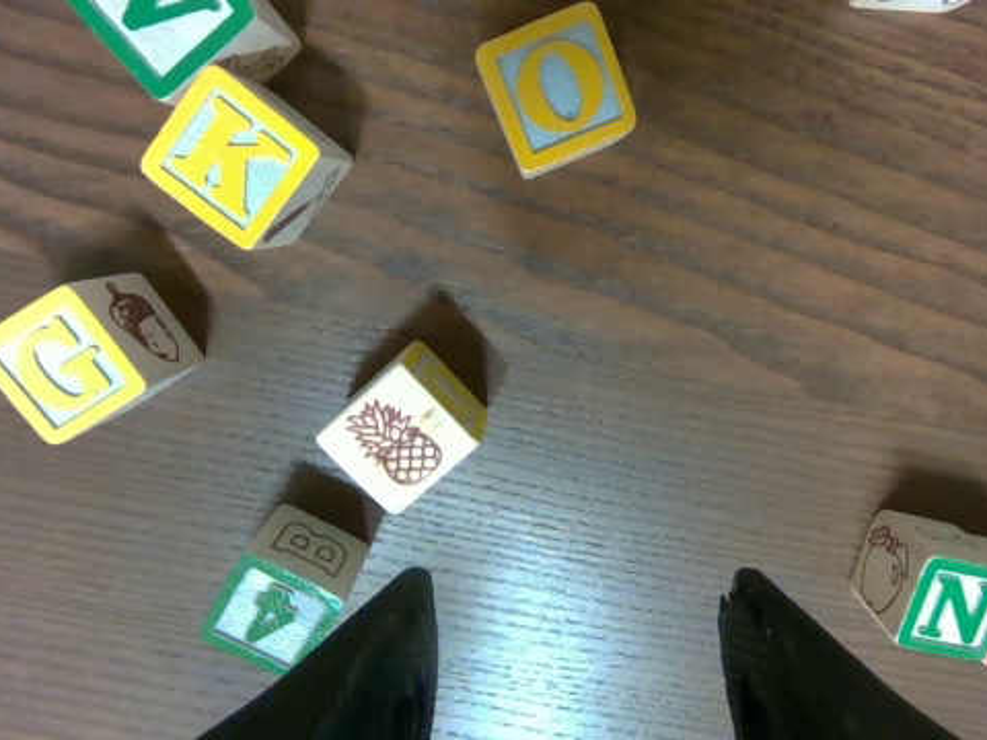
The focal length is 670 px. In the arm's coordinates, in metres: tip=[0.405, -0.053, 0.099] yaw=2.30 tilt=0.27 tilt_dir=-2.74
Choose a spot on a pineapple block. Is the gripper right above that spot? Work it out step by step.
Pineapple block: pixel (408, 430)
Where the gripper would land: (539, 411)
Gap right in the picture ≈ -0.033 m
Gap up in the picture ≈ 0.003 m
Picture right, in the arm's axes = (cos(yaw), sin(yaw)) = (cos(2.30), sin(2.30)) = (-0.666, 0.746)
Picture up, in the arm's axes = (-sin(yaw), cos(yaw)) = (-0.746, -0.666)
Move = gap right · picture right + gap up · picture up = -0.033 · (-0.666, 0.746) + 0.003 · (-0.746, -0.666) = (0.020, -0.027) m
Target = tip + move = (0.405, -0.053) + (0.020, -0.027) = (0.425, -0.080) m
Distance to move = √(0.020² + (-0.027)²) = 0.034 m
Lined up (within 0.02 m)? 0.034 ≥ 0.02, so no
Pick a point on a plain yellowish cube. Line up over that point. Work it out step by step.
Plain yellowish cube: pixel (243, 161)
Where the gripper would land: (539, 411)
Gap right in the picture ≈ -0.068 m
Gap up in the picture ≈ 0.067 m
Picture right, in the arm's axes = (cos(yaw), sin(yaw)) = (cos(2.30), sin(2.30)) = (-0.666, 0.746)
Picture up, in the arm's axes = (-sin(yaw), cos(yaw)) = (-0.746, -0.666)
Move = gap right · picture right + gap up · picture up = -0.068 · (-0.666, 0.746) + 0.067 · (-0.746, -0.666) = (-0.005, -0.095) m
Target = tip + move = (0.405, -0.053) + (-0.005, -0.095) = (0.400, -0.148) m
Distance to move = √((-0.005)² + (-0.095)²) = 0.095 m
Already lined up (within 0.02 m)? 0.095 ≥ 0.02, so no
